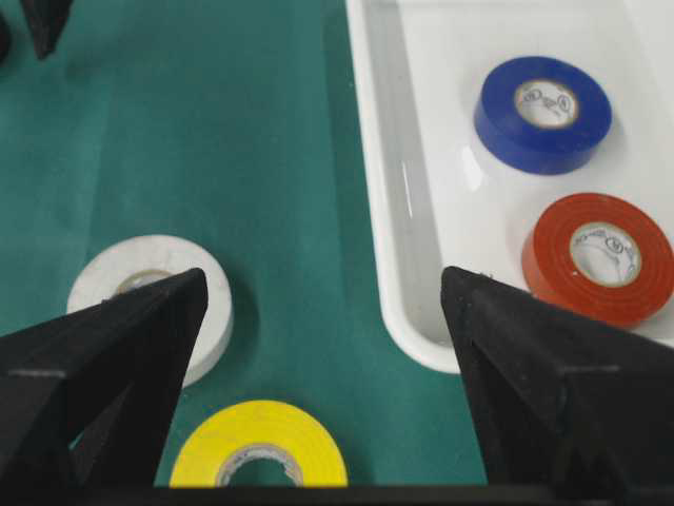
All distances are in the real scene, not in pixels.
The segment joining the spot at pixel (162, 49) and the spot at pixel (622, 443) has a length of 384 mm.
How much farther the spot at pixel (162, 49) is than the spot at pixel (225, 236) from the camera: 55 mm.
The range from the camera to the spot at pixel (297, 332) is 330 mm.
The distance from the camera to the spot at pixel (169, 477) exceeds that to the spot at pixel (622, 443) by 217 mm.
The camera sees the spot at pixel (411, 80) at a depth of 408 mm.
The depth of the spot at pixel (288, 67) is 406 mm.
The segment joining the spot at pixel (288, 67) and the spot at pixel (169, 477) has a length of 240 mm.
